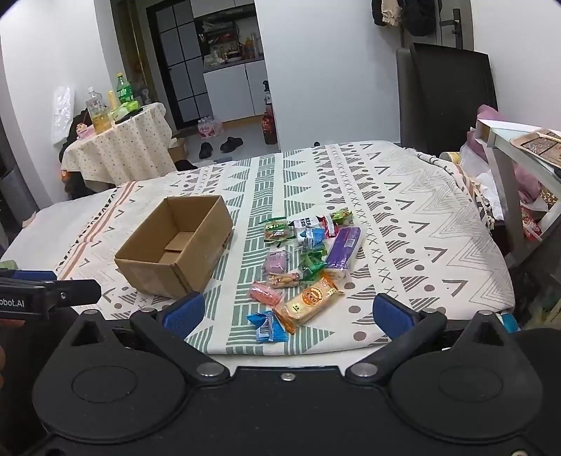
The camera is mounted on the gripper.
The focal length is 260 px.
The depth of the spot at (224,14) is 2.08 m.
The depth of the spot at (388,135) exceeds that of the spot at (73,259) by 1.13 m.
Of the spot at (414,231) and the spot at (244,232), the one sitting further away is the spot at (244,232).
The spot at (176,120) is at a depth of 3.19 m.
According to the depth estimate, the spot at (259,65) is 2.38 m from the camera.
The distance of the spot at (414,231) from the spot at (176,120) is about 3.61 m.
